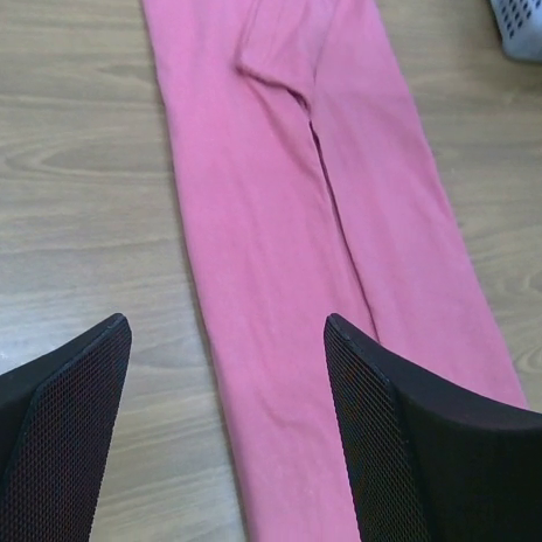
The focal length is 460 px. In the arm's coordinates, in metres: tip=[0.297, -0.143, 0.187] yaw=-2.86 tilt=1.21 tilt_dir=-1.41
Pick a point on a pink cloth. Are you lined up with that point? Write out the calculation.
Pink cloth: at (301, 235)
Spot straight below the gripper: (153, 370)
Offset right in the image ≈ 0.104 m
Offset up in the image ≈ 0.102 m
Image right, in the arm's axes = (cos(yaw), sin(yaw)) = (cos(-2.86), sin(-2.86)) = (-0.961, -0.278)
Image up, in the arm's axes = (-sin(yaw), cos(yaw)) = (0.278, -0.961)
Move = offset right × image right + offset up × image up = 0.104 × (-0.961, -0.278) + 0.102 × (0.278, -0.961) = (-0.072, -0.127) m
Target = tip + move = (0.297, -0.143) + (-0.072, -0.127) = (0.225, -0.270) m
Length of the move = √((-0.072)² + (-0.127)²) = 0.146 m
Lined up (within 0.02 m)? 0.146 ≥ 0.02, so no
